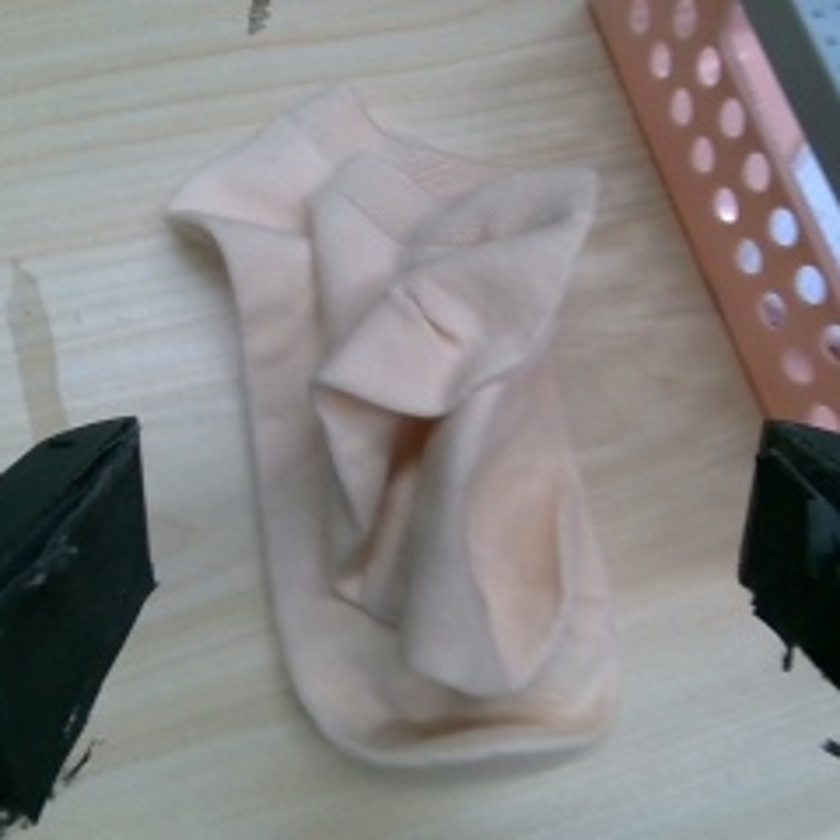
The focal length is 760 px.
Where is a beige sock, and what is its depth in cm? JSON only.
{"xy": [488, 645], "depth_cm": 16.7}
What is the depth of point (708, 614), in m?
0.192
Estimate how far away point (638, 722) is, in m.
0.184
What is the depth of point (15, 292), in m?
0.198
